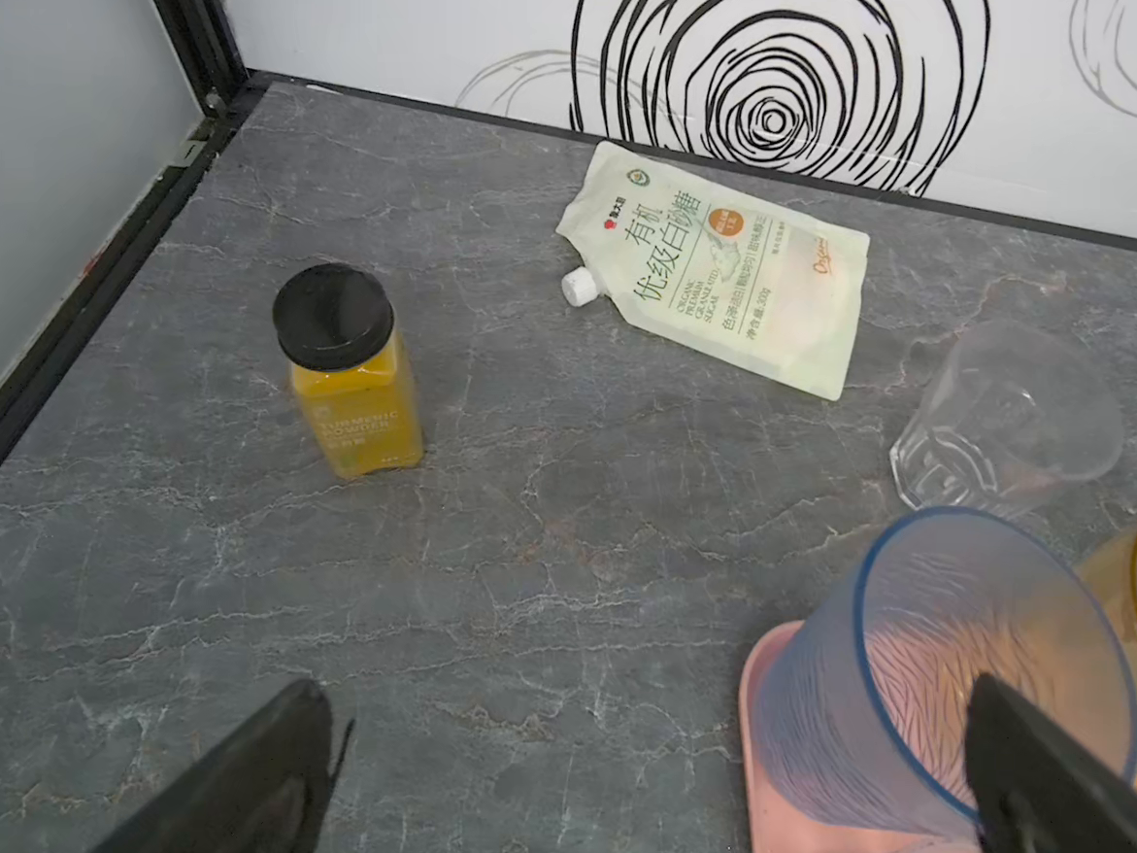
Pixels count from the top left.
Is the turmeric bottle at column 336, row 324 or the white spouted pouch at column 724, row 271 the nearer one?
The turmeric bottle
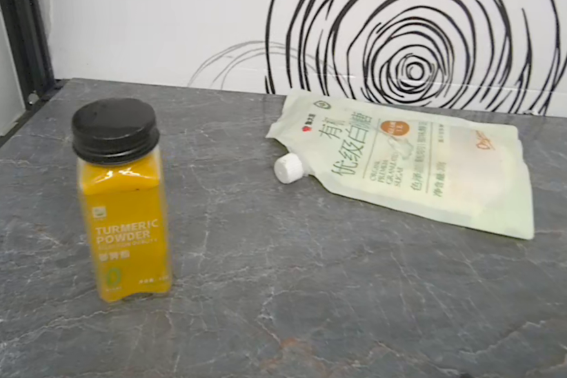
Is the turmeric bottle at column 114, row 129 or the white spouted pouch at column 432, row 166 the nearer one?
The turmeric bottle
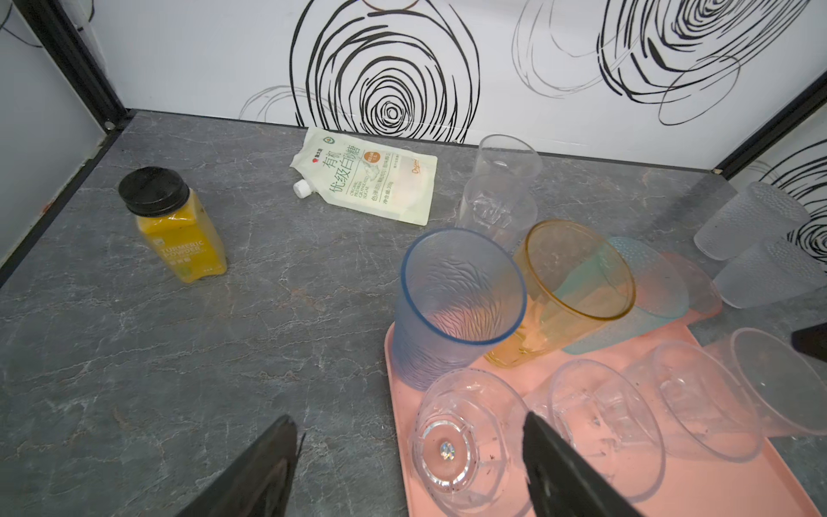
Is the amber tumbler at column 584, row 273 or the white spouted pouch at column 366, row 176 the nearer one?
The amber tumbler
